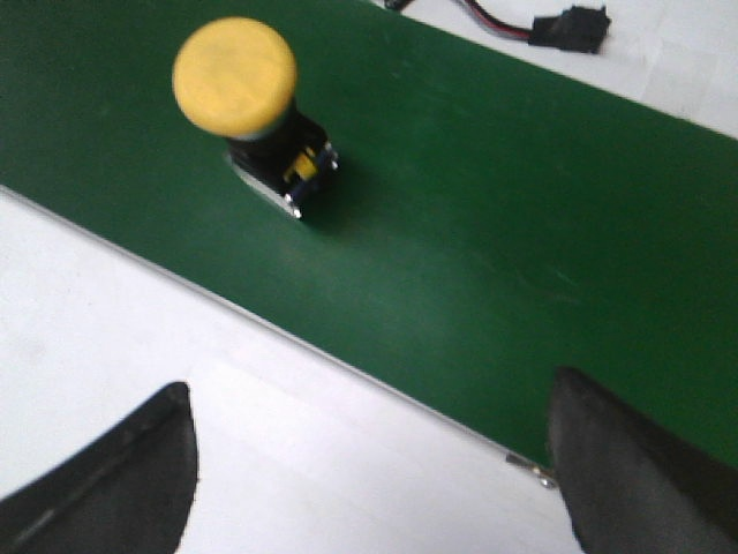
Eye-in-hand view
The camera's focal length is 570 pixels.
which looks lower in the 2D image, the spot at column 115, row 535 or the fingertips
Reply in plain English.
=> The spot at column 115, row 535 is lower in the 2D image.
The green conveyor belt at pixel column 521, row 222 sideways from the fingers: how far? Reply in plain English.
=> The arm's lateral step to align the jaws with the green conveyor belt at pixel column 521, row 222 is 5.9 cm right.
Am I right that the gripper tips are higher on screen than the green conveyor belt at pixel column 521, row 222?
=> No.
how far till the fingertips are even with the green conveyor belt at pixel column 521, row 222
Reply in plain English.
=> The forward offset of the green conveyor belt at pixel column 521, row 222 from the gripper's fingertips along the approach axis is 12.3 cm.
